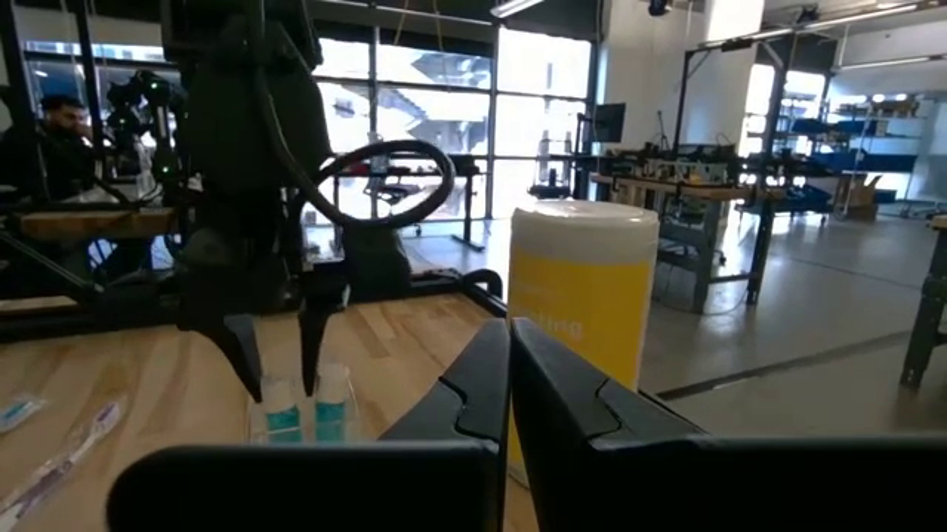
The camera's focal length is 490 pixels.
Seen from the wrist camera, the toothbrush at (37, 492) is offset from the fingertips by 12.7 in to the left.
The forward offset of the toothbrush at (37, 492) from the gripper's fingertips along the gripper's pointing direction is 6.7 in.
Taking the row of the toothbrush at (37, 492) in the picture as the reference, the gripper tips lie above it.
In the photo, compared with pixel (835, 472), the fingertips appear higher.
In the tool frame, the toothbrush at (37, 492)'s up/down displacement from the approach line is 8.8 in down.
